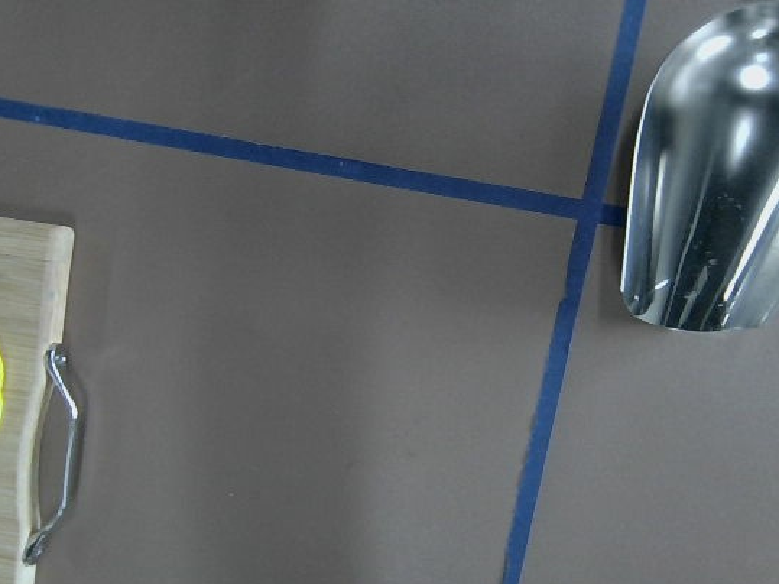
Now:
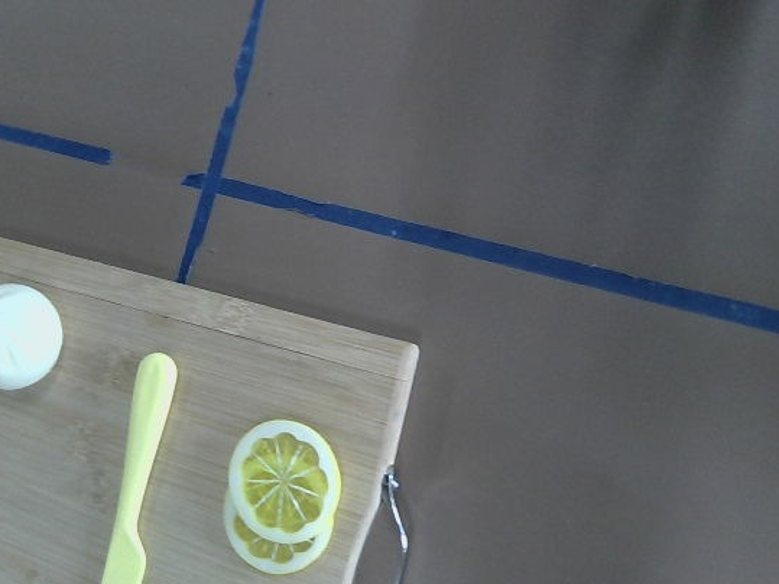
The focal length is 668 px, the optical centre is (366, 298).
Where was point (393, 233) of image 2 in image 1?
[36, 119]
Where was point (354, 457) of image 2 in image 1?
[15, 339]
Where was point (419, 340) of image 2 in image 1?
[74, 222]
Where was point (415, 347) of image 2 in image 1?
[67, 229]
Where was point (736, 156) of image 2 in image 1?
[335, 27]
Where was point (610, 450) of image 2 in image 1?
[251, 303]
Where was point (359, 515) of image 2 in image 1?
[26, 392]
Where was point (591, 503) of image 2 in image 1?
[239, 352]
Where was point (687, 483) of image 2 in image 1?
[315, 323]
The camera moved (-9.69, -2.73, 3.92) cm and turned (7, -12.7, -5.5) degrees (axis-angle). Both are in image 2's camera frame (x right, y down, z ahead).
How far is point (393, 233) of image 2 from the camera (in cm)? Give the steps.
In image 1: (36, 119)
Lens distortion: small
Corrected for the turn = (36, 119) rotated by (-7, 12.7, 5.5) degrees = (223, 193)
Disparity in x = 223 - 393 = -170 px
Pixels from centre = 223 - 366 = -143 px
Depth = (focal length × move right - pixels from centre × move ahead) / disparity = (668 × (-9.69) - (-143) × 3.92) / (-170) = (-6472.92 - (-560.56)) / (-170) = -5912.36 / (-170) = 34.8 cm
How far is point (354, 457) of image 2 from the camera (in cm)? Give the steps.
In image 1: (15, 339)
Lens distortion: small
Corrected for the turn = (15, 339) rotated by (-7, 12.7, 5.5) degrees = (178, 390)
Disparity in x = 178 - 354 = -176 px
Pixels from centre = 178 - 366 = -188 px
Depth = (focal length × move right - pixels from centre × move ahead) / disparity = (668 × (-9.69) - (-188) × 3.92) / (-176) = (-6472.92 - (-736.96)) / (-176) = -5735.96 / (-176) = 32.6 cm
